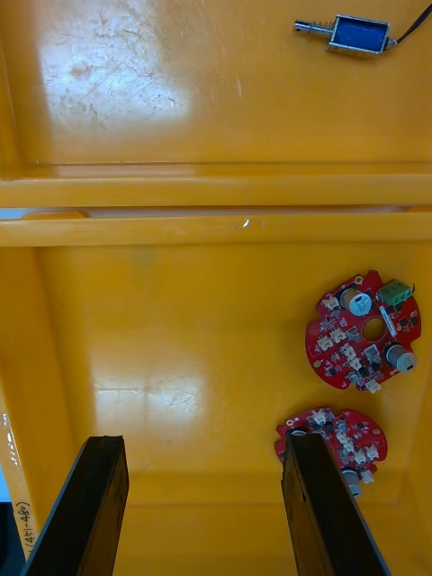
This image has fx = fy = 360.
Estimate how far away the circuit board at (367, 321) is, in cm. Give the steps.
Actual size ~ 8.7 cm
Edges: (336, 387), (385, 284)
Size in the image = sqrt((385 - 336)**2 + (387 - 284)**2) = 114 px
Distance from the camera = focal length * actual size / size in the image = 360 * 8.7 / 114 = 27.5 cm
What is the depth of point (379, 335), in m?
0.27
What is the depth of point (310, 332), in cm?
26.0
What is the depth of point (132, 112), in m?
0.23
